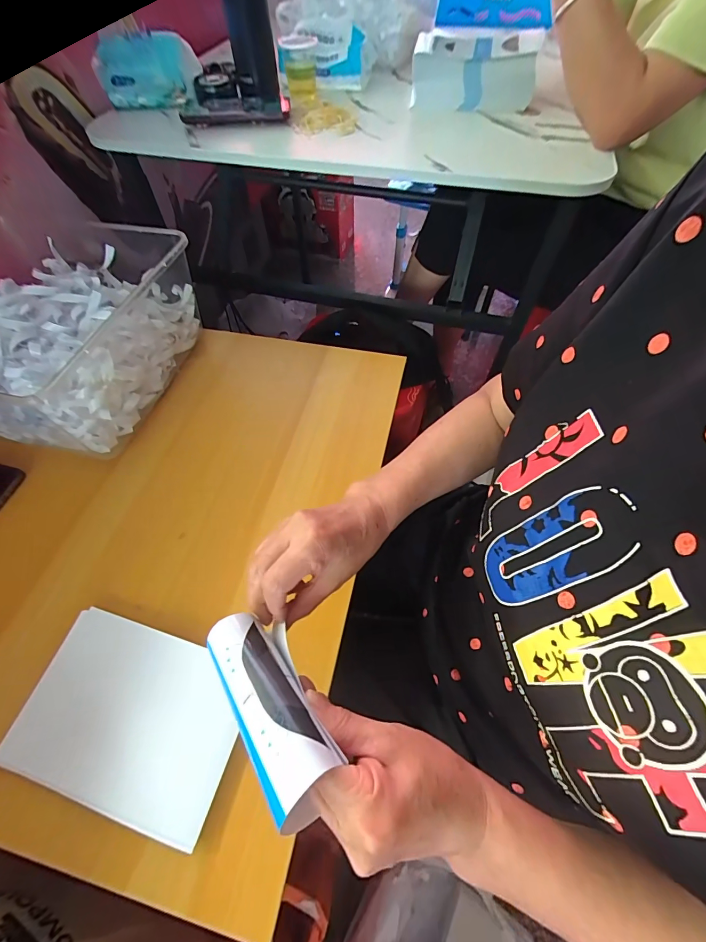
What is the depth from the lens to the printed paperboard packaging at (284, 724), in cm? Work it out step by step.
Edges: (236, 613), (316, 819)
True span across the view ≈ 13.8 cm
Span in pixels = √((316 − 236)² + (819 − 613)²) = 221 px
Focal length ≈ 370 px
Depth = focal length × true span / span in pixels = 370 × 13.8 / 221 = 23.1 cm
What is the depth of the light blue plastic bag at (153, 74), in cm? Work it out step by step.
Edges: (93, 69), (202, 69)
True span across the view ≈ 15.5 cm
Span in pixels = 202 − 93 = 109 px
Depth = focal length × true span / span in pixels = 370 × 15.5 / 109 = 52.6 cm
